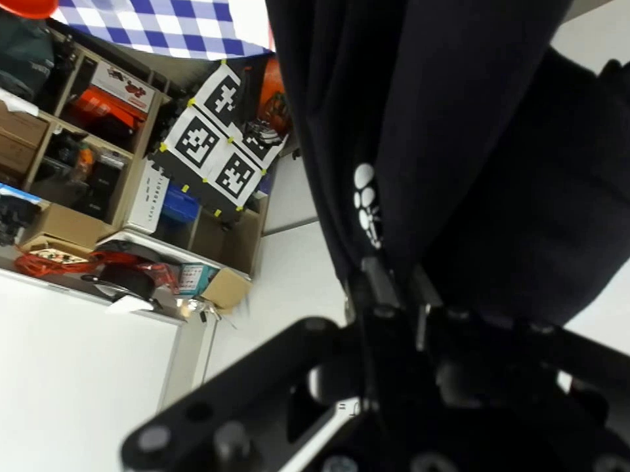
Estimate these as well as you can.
What's the camera depth reading for the surface at (212, 132)? Report lengths in m. A rough figure will do. Digits only.
2.1
What's the range from the camera to the surface at (5, 336)? Report lengths in m. A rough figure will do. Digits only.
1.9
Depth check: which is nearer the camera, the surface at (72, 378) or the shirt at pixel (452, 131)?
shirt at pixel (452, 131)
Say the depth of the surface at (141, 286). Report lengths in m. A rough figure will do. Digits only.
2.1
For the log: distance between the surface at (72, 378) and the shirt at pixel (452, 131)? Report lengths in m. A rough figure will do. Digits only.
2.3
Measure how far the surface at (132, 338) and the surface at (65, 347) are from each other. Report lengths in m. A rough figure will do. Digits only.
0.3
